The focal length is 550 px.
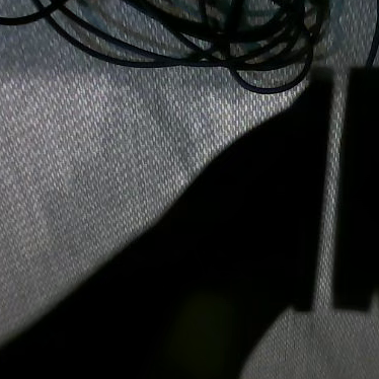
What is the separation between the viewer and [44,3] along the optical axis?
68.1cm

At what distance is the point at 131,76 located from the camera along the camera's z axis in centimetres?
73.6

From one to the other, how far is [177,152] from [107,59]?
0.149 m

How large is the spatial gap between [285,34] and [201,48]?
0.106 metres

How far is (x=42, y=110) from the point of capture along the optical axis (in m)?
0.778

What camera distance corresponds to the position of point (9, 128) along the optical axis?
799 mm

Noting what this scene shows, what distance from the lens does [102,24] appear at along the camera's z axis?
71.2 cm

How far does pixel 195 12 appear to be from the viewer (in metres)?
0.692

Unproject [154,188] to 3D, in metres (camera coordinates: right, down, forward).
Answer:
(-0.042, -0.003, 0.831)

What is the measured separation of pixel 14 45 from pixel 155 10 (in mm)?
170

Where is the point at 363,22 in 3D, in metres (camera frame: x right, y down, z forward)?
(0.218, -0.214, 0.671)

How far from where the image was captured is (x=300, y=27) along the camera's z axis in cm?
68.1

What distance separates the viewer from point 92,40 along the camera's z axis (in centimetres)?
72.0

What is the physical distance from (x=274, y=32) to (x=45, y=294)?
0.552m

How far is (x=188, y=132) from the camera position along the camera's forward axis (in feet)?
2.535

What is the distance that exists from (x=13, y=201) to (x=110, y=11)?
1.036 feet

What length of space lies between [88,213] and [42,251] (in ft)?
0.337

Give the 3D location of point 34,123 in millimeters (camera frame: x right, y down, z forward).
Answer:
(-186, -85, 791)
